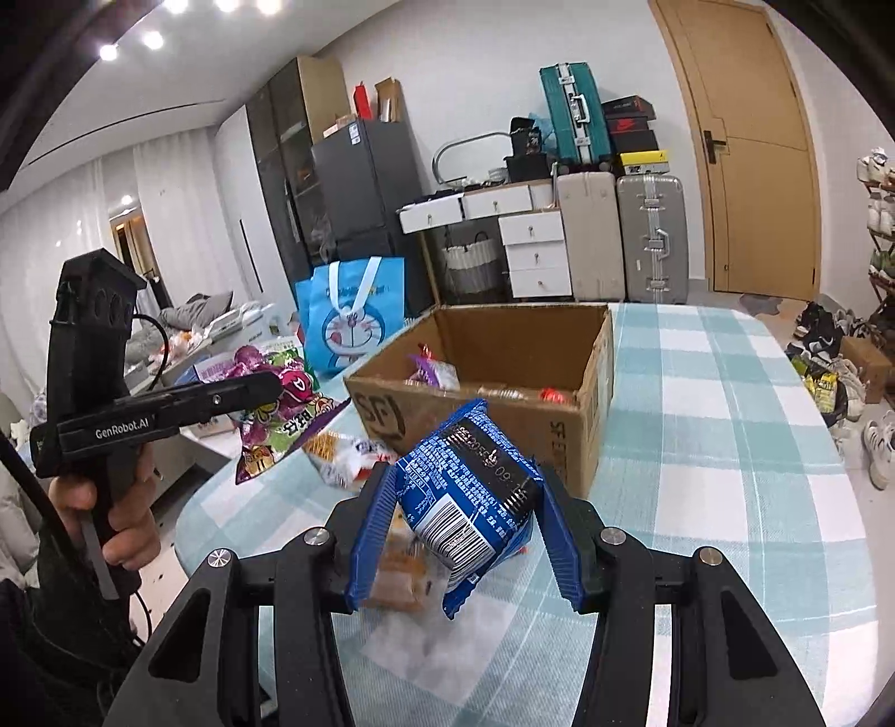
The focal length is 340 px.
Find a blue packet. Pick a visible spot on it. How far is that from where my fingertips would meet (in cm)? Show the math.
Where the fingertips would meet: at (466, 482), depth ≈ 12.9 cm
Blue packet: at (467, 490), depth ≈ 11.2 cm
Ahead = object depth - fingertip depth = 11.2 - 12.9 = -1.7 cm
Right of the fingertips ≈ 0.0 cm
Down from the fingertips ≈ -0.2 cm
Total distance = sqrt(ahead^2 + right^2 + down^2) = sqrt((-1.7)^2 + 0.0^2 + (-0.2)^2) = 1.7 cm
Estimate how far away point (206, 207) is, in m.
2.744
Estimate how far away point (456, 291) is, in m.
2.430
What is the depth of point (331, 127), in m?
2.114
